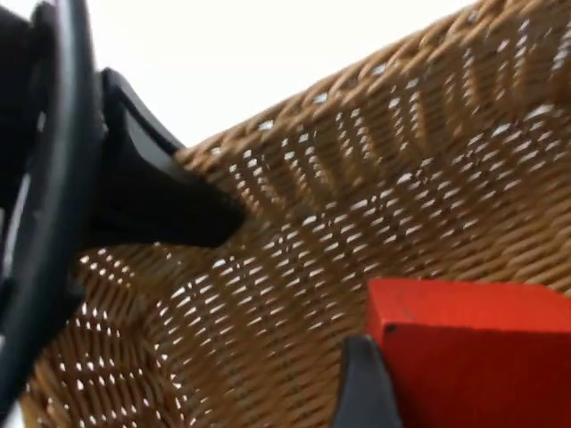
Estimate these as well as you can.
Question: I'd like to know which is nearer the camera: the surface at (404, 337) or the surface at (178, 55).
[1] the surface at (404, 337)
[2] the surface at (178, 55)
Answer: [1]

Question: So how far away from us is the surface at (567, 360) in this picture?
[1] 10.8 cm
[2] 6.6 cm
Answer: [1]

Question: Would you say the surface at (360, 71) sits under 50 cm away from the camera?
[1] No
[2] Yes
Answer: [2]

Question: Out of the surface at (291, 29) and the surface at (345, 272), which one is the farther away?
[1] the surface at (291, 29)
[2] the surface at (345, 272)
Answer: [1]

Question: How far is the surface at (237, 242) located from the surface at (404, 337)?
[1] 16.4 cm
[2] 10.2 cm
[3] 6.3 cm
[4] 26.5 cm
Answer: [1]

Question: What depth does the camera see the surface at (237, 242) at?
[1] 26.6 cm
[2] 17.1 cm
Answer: [1]

